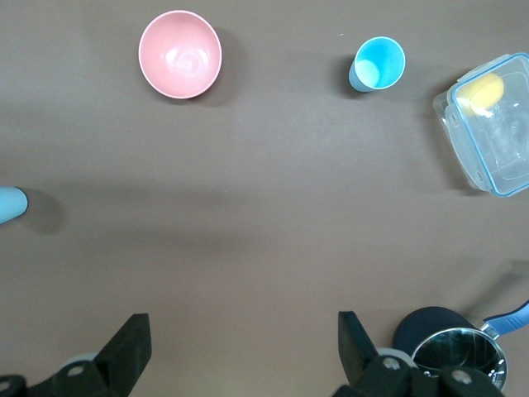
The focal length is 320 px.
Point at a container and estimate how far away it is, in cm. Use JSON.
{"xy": [490, 125], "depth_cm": 50.9}
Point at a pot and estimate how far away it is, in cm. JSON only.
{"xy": [458, 360], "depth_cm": 58.3}
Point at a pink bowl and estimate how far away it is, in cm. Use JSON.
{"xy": [181, 53], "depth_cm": 54.9}
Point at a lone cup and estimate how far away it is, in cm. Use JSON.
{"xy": [378, 64], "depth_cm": 54.1}
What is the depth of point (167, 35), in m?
0.530
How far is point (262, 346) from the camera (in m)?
0.645
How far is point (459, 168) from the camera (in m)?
0.581
